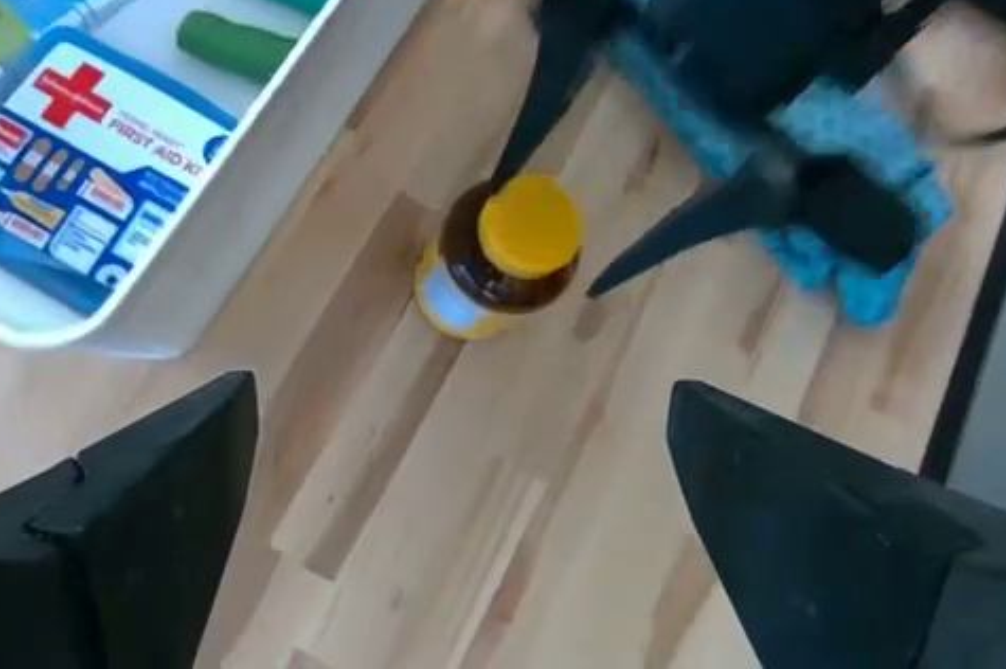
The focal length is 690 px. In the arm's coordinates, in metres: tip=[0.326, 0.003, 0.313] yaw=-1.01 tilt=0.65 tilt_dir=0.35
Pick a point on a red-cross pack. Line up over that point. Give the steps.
Red-cross pack: pixel (68, 159)
Where the gripper would land: (346, 471)
Gap right in the picture ≈ -0.162 m
Gap up in the picture ≈ 0.165 m
Picture right, in the arm's axes = (cos(yaw), sin(yaw)) = (cos(-1.01), sin(-1.01)) = (0.532, -0.847)
Picture up, in the arm's axes = (-sin(yaw), cos(yaw)) = (0.847, 0.532)
Move = gap right × picture right + gap up × picture up = -0.162 × (0.532, -0.847) + 0.165 × (0.847, 0.532) = (0.054, 0.225) m
New position = tip + move = (0.326, 0.003) + (0.054, 0.225) = (0.380, 0.228) m
Length of the move = √(0.054² + 0.225²) = 0.231 m
Lined up before moving (within 0.02 m)? 0.231 ≥ 0.02, so no
